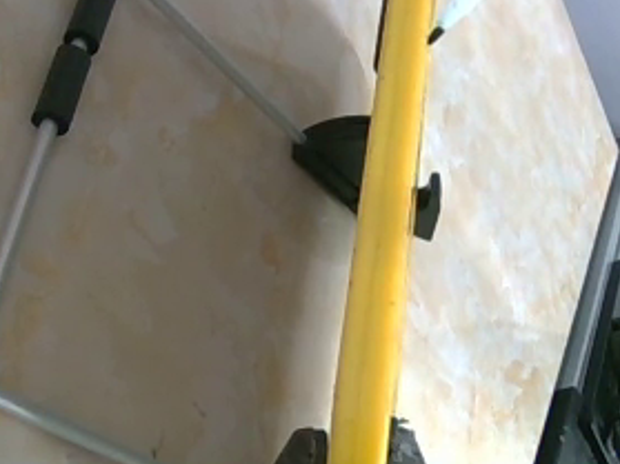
Q: I'm trying to figure out if the point at (456, 436) or the point at (74, 158) is closer to the camera. Which?
A: The point at (74, 158).
Q: At what distance from the camera does the point at (223, 14) appear (millimetres)?
A: That's 329 mm.
Q: Not the pixel distance, the real one: how far is the point at (456, 436) from the point at (223, 14) (millimetres)?
A: That's roughly 212 mm.
Q: Please tell me the depth of the point at (467, 360) as seen from the camera. Give it in millimetres.
A: The depth is 425 mm.
Q: Which one is closer to the lens, the point at (210, 94) or the point at (381, 309), in this image?
A: The point at (381, 309) is nearer the lens.
Q: What's the camera's distance to the point at (472, 382) (millimetres)?
A: It's roughly 424 mm from the lens.
Q: How long would a straight line from the point at (74, 158) to the point at (210, 94) be (millimetres)?
A: About 74 mm apart.
Q: If you stretched a string from the point at (467, 360) straight to the point at (472, 382), how long would it be (millimetres)?
A: Approximately 11 mm.
